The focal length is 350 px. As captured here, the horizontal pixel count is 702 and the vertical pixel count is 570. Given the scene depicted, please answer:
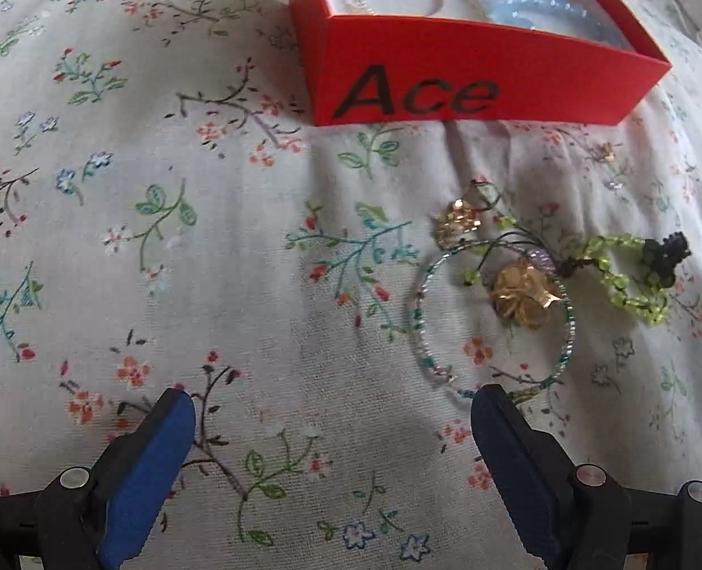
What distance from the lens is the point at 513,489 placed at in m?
0.08

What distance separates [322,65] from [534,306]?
0.383 ft

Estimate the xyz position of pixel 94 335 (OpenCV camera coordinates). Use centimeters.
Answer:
(-8.2, 1.7, 11.4)

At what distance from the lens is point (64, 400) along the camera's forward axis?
0.340 feet

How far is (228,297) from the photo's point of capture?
0.13 metres

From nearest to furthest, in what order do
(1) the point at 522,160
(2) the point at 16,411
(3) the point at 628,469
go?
(2) the point at 16,411 < (3) the point at 628,469 < (1) the point at 522,160

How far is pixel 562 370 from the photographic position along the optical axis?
0.14 m

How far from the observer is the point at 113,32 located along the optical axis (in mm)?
157

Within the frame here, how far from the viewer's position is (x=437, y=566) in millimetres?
105

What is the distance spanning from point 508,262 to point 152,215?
0.440 ft

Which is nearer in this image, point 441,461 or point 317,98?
point 441,461

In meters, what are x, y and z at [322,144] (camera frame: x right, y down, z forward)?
(-0.011, -0.055, 0.156)

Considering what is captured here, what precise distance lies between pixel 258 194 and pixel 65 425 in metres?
0.10

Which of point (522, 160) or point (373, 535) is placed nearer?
point (373, 535)

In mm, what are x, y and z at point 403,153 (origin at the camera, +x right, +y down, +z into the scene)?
(22, -54, 163)

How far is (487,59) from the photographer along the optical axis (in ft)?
0.45

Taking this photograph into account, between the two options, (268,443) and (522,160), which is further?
(522,160)

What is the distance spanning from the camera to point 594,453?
0.423 feet

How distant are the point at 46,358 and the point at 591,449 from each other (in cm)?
19.6

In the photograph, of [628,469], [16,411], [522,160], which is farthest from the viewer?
[522,160]

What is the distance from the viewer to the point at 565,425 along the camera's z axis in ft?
0.43

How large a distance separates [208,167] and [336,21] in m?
0.07

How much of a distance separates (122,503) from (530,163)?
19.3 centimetres
